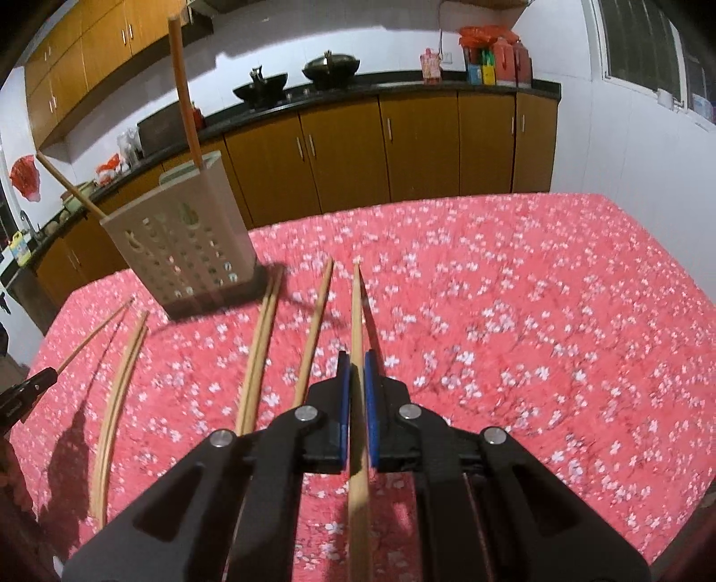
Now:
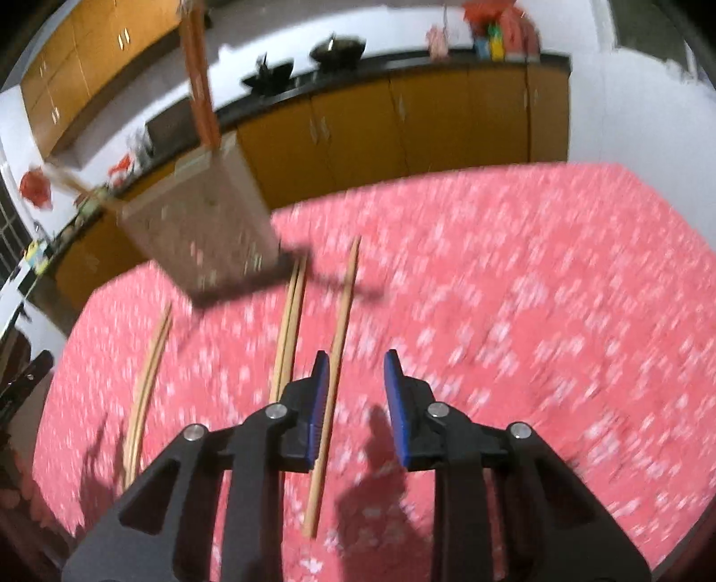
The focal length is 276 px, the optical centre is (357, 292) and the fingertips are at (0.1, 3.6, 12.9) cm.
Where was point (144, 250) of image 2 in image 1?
[123, 256]
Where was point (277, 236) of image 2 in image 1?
[253, 253]
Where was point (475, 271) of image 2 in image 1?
[446, 296]
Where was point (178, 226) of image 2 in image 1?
[158, 236]
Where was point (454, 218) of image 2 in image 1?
[430, 242]
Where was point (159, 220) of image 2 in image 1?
[139, 228]
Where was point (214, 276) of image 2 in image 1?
[190, 289]
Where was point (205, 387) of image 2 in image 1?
[176, 397]
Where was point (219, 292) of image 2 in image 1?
[194, 306]
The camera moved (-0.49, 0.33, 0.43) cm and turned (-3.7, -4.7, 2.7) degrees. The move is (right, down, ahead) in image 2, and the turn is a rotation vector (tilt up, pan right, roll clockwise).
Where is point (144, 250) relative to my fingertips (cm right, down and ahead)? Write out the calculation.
Same point in image 1: (123, 256)
Lens distortion: too large to triangulate
Depth ≈ 21.2 cm
Right of the camera ≈ -21.2 cm
Down from the camera ≈ -4.2 cm
Offset = (right, down, depth) - fingertips = (-21.2, -4.2, 21.2) - (0.1, 3.6, 12.9) = (-21.3, -7.8, 8.3) cm
Between the fingers? no
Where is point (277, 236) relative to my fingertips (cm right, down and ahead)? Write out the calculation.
Same point in image 1: (253, 253)
Lens distortion: small
Corrected for the turn = (253, 253) rotated by (3.7, 4.7, -2.7) degrees = (275, 240)
Shift in y = 240 - 236 = 4 px, too small to triangulate
Depth ≈ 27.5 cm
Right of the camera ≈ -8.3 cm
Down from the camera ≈ -5.8 cm
Offset = (right, down, depth) - fingertips = (-8.3, -5.8, 27.5) - (0.1, 3.6, 12.9) = (-8.4, -9.4, 14.6) cm
Between the fingers? no
